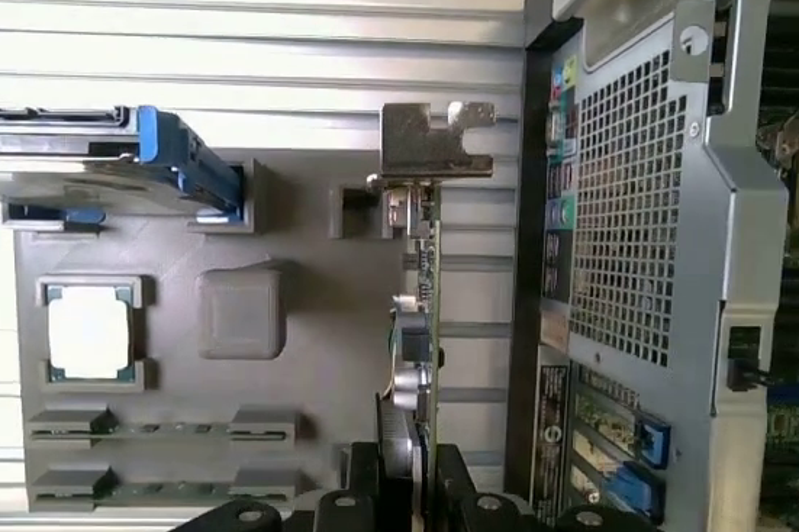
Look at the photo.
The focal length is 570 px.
Between the drive near x=55, y=161 and the CPU near x=90, y=334, the object deeper in the scene is the CPU.
For the grey holder near x=238, y=312, the width is 27 mm.
Between the gpu near x=415, y=339 and the grey holder near x=238, y=312, the one that lies farther from the camera is the grey holder.
Straight-line distance, the CPU near x=90, y=334 to the grey holder near x=238, y=312: 165 mm.
